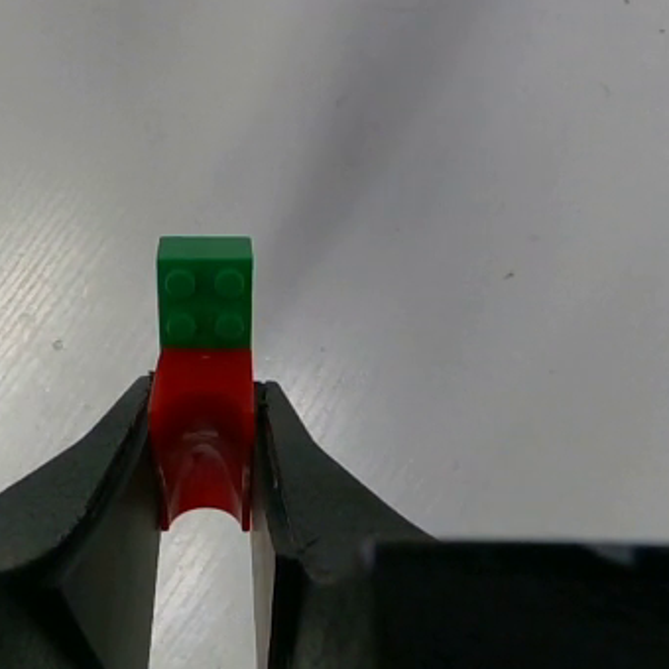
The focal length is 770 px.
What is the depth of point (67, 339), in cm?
27.8
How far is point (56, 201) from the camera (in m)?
0.270
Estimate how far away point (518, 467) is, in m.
0.298
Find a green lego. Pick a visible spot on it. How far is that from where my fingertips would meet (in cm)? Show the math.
Where the fingertips would meet: at (208, 393), depth ≈ 14.9 cm
Green lego: at (205, 272), depth ≈ 12.1 cm
Ahead = object depth − fingertip depth = 12.1 − 14.9 = -2.8 cm
Right of the fingertips ≈ 0.1 cm
Down from the fingertips ≈ -2.2 cm
Total distance = √(ahead² + right² + down²) = √((-2.8)² + 0.1² + (-2.2)²) = 3.6 cm
